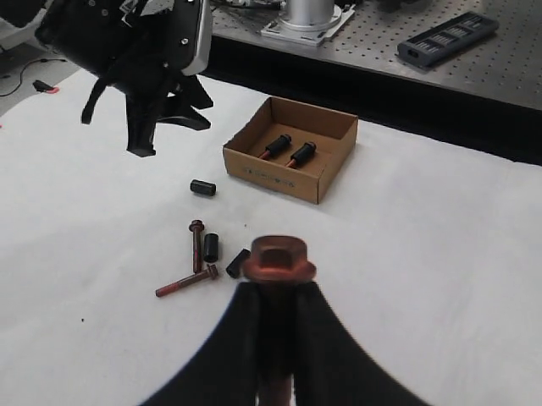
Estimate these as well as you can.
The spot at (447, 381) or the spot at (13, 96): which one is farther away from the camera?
the spot at (13, 96)
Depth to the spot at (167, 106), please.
16.8 in
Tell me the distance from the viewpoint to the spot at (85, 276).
19.8 in
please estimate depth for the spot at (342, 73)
27.7 in
